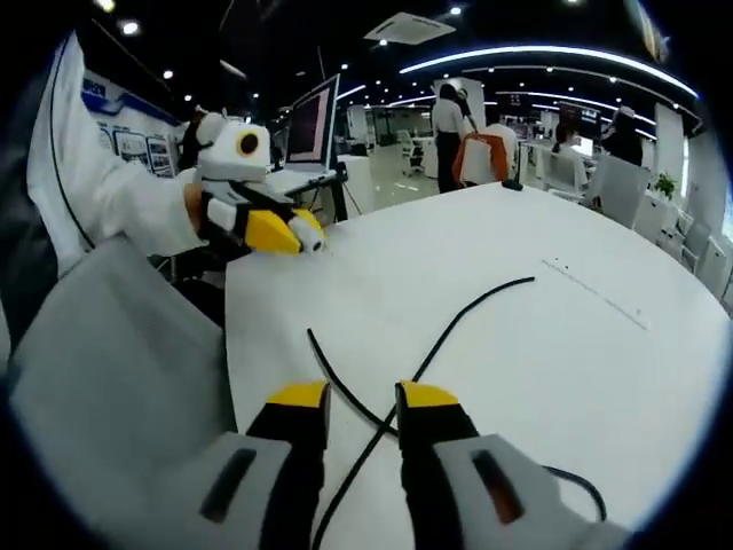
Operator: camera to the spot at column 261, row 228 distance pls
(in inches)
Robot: about 6.8 inches
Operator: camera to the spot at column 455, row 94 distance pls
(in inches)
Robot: about 87.2 inches
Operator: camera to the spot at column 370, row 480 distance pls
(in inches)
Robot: about 6.3 inches
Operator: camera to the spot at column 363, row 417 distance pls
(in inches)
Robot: about 8.6 inches
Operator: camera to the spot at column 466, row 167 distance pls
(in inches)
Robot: about 90.4 inches
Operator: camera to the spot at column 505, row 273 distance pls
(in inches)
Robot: about 15.1 inches
